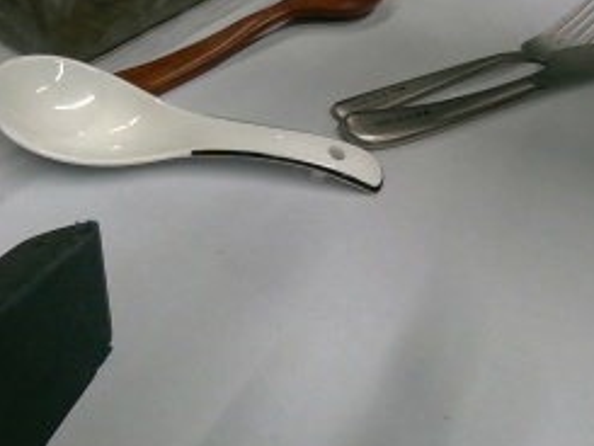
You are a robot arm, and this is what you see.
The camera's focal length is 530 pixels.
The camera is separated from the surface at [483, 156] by 9 in.
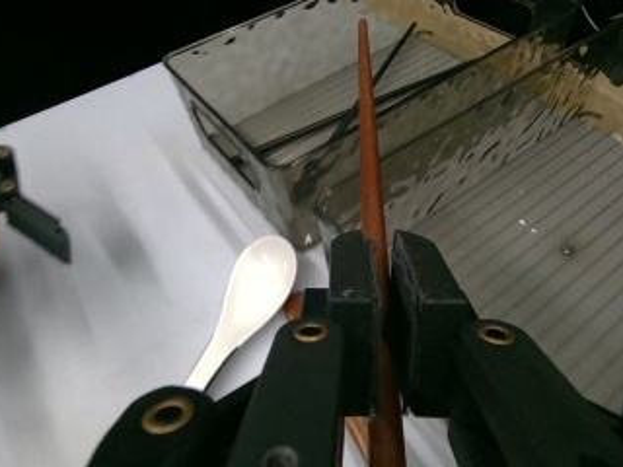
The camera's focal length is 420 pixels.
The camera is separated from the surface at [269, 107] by 15 in.
